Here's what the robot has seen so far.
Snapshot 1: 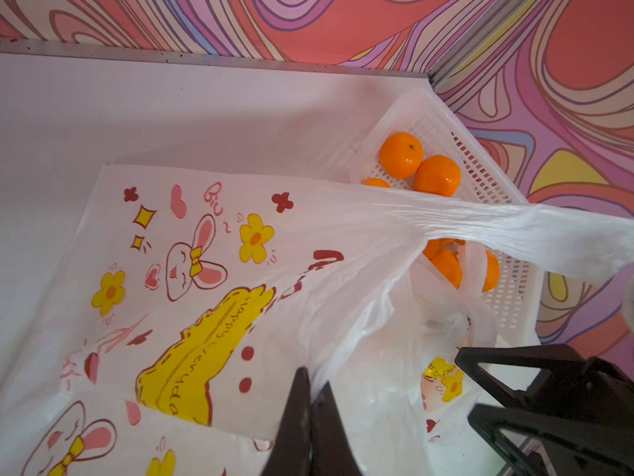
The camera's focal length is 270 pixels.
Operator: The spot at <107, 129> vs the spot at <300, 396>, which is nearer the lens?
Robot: The spot at <300, 396>
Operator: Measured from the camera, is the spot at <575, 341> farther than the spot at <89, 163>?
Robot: Yes
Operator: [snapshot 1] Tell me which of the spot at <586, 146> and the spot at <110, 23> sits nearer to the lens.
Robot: The spot at <110, 23>
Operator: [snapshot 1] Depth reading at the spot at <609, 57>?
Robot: 18.1 inches
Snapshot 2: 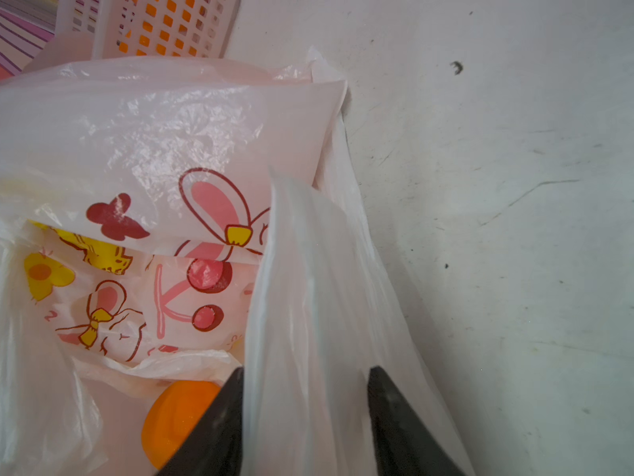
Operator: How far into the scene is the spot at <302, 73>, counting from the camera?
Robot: 7.2 inches
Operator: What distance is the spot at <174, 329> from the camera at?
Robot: 6.4 inches
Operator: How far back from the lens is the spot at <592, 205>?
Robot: 4.2 inches
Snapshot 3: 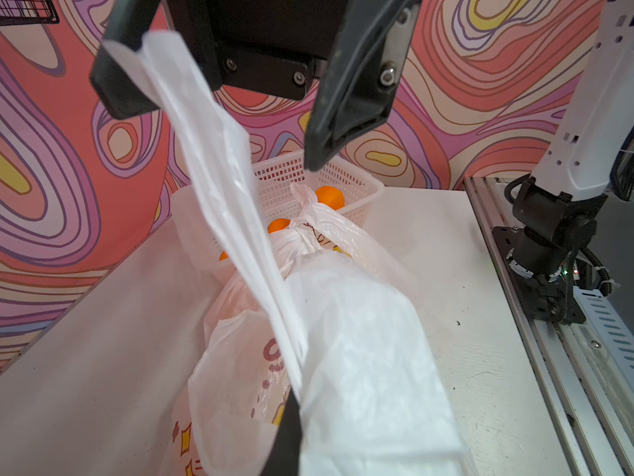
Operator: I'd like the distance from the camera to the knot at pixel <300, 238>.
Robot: 12.1 inches
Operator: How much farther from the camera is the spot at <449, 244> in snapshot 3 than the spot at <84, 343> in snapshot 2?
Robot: 13.7 inches
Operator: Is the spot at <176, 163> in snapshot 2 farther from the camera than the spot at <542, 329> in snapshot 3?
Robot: No
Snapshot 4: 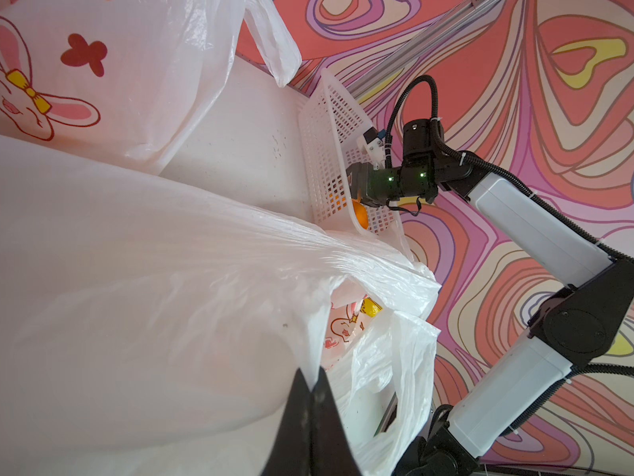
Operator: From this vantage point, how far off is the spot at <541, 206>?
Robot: 15.2 inches
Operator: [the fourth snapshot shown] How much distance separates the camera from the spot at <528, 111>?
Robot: 23.7 inches
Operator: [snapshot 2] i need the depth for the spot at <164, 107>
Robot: 4.7 inches
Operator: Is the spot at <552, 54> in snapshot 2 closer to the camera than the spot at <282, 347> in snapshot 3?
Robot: No
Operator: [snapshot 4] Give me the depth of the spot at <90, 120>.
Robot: 7.7 inches
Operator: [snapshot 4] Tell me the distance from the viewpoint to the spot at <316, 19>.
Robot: 21.2 inches
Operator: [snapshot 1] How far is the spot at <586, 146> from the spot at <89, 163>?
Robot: 31.0 inches
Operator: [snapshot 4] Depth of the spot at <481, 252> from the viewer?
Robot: 26.1 inches
